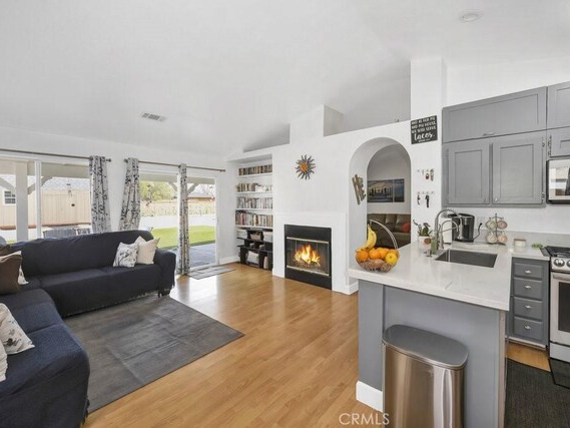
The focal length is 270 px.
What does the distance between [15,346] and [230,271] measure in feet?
12.9

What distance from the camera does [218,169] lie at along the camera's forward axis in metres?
6.06

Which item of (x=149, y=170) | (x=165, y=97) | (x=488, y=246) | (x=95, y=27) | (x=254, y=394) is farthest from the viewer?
(x=149, y=170)

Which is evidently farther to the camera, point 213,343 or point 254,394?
point 213,343

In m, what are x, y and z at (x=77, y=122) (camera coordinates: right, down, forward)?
(-2.98, -1.31, 3.91)

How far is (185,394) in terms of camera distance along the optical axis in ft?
6.73

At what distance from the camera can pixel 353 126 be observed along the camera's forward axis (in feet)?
16.9

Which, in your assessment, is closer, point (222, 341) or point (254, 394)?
point (254, 394)

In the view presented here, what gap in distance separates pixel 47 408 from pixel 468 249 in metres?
3.63

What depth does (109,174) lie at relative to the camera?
461 cm

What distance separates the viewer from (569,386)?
2.12 meters

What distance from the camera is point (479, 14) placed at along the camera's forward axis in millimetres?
2365

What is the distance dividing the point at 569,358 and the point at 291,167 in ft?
13.4

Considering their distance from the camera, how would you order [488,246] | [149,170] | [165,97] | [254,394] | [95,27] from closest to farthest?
[254,394] → [95,27] → [488,246] → [165,97] → [149,170]

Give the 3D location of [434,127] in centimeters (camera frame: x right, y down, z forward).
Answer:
(184, -107, 339)

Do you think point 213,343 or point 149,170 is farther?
point 149,170

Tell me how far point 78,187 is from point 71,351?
3653 millimetres

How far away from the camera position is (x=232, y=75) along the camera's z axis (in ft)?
11.6

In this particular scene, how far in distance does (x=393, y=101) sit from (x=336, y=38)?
1.90m

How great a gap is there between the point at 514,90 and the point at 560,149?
924 millimetres

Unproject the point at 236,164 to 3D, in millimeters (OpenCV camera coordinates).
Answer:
(-1145, -1167, 6469)

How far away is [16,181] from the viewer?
12.7ft

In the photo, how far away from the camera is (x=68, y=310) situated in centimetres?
329
